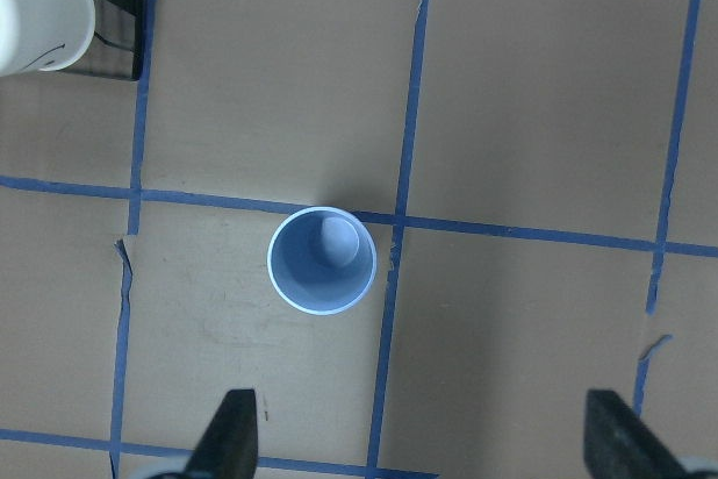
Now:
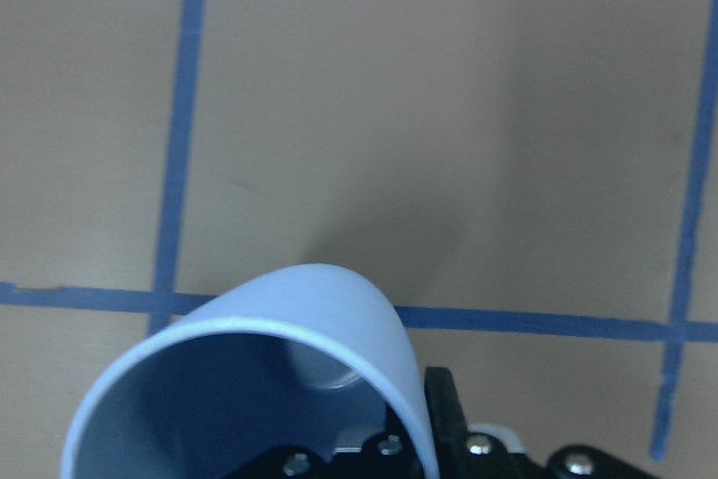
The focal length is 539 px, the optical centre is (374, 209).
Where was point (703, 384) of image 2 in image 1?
[674, 275]
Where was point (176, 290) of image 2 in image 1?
[404, 218]
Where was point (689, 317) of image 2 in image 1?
[667, 240]
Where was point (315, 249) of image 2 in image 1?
[473, 199]
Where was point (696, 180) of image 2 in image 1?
[672, 167]
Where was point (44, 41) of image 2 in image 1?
[345, 95]
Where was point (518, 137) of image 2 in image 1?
[578, 144]
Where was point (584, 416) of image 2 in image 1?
[610, 289]
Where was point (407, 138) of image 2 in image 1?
[520, 144]
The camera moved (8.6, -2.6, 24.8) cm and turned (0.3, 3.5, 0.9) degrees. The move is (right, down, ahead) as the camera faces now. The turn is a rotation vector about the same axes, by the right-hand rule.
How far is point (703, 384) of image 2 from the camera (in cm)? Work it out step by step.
Same point in image 1: (674, 275)
Lens distortion: small
Corrected for the turn = (674, 275) rotated by (-0.3, -3.5, -0.9) degrees = (633, 271)
Parallax in y = 271 - 384 = -113 px
Pixels from centre = 271 - 209 = 62 px
Depth = (focal length · move down - pixels from centre · move ahead) / parallax = (539 · (-2.6) - 62 · 24.8) / (-113) = (-1401.4 - 1537.6) / (-113) = -2939 / (-113) = 26.0 cm
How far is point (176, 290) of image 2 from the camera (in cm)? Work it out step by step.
Same point in image 1: (404, 218)
Lens distortion: small
Corrected for the turn = (404, 218) rotated by (-0.3, -3.5, -0.9) degrees = (371, 221)
Parallax in x = 371 - 176 = 195 px
Pixels from centre = 371 - 374 = -3 px
Depth = (focal length · move right - pixels from centre · move ahead) / parallax = (539 · 8.6 - (-3) · 24.8) / 195 = (4635.4 - (-74.4)) / 195 = 4709.8 / 195 = 24.2 cm
